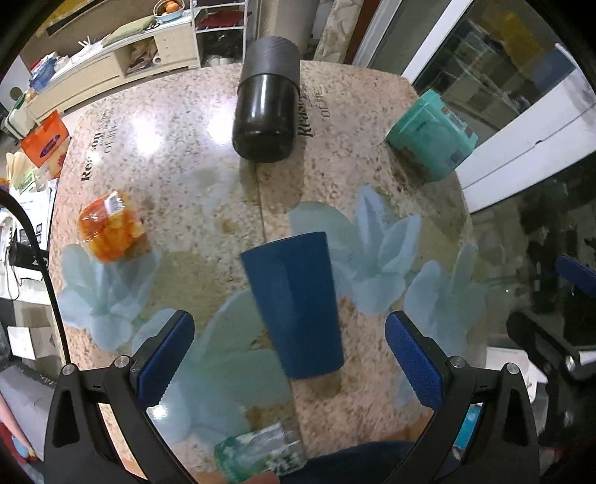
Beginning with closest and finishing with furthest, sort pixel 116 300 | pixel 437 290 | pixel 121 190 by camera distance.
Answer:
1. pixel 116 300
2. pixel 121 190
3. pixel 437 290

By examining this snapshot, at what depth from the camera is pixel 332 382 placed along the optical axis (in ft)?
0.711

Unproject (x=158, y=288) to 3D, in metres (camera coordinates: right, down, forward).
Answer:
(-0.142, 0.043, 0.209)

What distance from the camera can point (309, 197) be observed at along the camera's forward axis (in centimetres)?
25.2

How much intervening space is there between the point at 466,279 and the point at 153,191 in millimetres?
439

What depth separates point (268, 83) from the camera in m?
0.194

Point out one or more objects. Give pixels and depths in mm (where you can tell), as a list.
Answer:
- orange packet (110, 229): 160 mm
- table (168, 149): 238 mm
- teal tin (432, 136): 209 mm
- dark blue plastic cup (296, 302): 165 mm
- green-white packet (261, 454)
- black cylinder (266, 112): 193 mm

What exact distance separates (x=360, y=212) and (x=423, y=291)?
5.13 inches

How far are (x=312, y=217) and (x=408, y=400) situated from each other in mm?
269

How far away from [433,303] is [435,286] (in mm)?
23

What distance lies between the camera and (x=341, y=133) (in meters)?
0.277

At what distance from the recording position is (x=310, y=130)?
27.0cm

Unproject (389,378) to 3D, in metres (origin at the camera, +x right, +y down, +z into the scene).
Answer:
(0.117, 0.158, 0.226)

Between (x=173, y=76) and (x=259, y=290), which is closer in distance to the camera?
(x=259, y=290)

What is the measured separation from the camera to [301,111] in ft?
0.900

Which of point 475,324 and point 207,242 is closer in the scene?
point 207,242

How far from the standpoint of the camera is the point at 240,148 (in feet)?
0.696

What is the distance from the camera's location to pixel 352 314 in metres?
0.234
